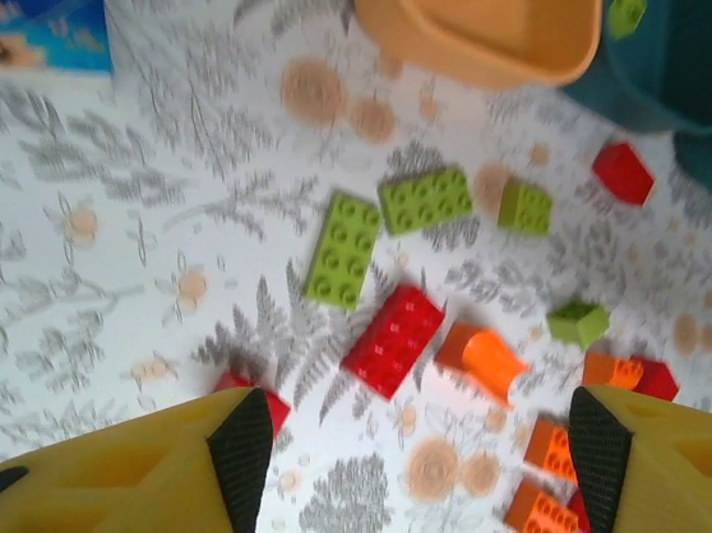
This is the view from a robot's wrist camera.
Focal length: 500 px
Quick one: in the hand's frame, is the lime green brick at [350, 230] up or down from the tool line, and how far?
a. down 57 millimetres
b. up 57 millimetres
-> a. down 57 millimetres
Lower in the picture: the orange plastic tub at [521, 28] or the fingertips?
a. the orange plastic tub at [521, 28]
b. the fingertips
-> b. the fingertips
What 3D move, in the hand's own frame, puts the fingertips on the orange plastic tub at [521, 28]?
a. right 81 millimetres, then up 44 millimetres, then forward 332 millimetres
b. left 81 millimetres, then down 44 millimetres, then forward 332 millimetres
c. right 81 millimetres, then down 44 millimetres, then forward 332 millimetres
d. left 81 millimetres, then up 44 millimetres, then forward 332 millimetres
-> a. right 81 millimetres, then up 44 millimetres, then forward 332 millimetres
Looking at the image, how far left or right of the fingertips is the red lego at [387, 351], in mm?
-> left 16 millimetres
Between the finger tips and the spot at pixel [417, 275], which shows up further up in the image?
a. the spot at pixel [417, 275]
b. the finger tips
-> a. the spot at pixel [417, 275]
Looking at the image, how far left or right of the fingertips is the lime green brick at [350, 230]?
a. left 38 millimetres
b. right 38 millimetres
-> a. left 38 millimetres
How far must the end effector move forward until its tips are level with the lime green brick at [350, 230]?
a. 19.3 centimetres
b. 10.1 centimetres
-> a. 19.3 centimetres
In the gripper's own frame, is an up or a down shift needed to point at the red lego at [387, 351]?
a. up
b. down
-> b. down
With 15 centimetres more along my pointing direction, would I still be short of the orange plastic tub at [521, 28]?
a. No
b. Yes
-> b. Yes
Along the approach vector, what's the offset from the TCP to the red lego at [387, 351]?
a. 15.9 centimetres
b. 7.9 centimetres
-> a. 15.9 centimetres
